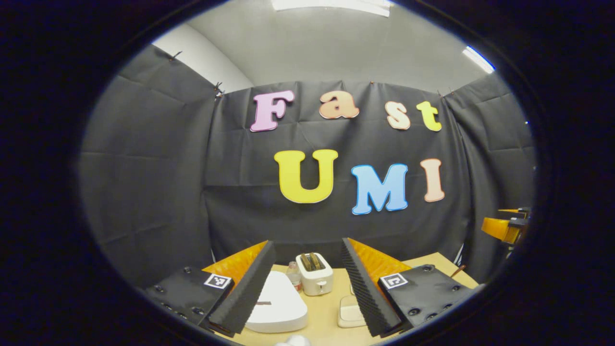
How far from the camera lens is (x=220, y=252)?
68.1 centimetres

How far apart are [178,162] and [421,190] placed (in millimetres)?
1262

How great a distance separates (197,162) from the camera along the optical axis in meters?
0.733

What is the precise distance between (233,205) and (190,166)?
374 mm

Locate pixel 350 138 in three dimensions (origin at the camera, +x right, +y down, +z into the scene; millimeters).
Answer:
(196, -189, 664)

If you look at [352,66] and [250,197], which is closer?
[250,197]

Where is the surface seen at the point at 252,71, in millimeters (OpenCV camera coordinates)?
(-882, -1865, 1776)

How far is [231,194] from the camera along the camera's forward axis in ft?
2.285

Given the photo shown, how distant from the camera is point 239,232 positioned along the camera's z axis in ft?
2.232

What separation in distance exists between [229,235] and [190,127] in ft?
2.435

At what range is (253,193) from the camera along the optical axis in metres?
0.689

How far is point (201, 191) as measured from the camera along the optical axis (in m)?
0.722

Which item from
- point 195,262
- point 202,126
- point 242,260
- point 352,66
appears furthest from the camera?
point 352,66

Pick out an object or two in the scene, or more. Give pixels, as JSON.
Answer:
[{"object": "white rice cooker", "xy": [278, 302]}]

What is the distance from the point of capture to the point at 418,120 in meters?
0.635

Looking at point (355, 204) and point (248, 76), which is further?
point (248, 76)

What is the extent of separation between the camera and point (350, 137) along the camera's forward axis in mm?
666

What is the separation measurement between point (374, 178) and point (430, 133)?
1.567ft
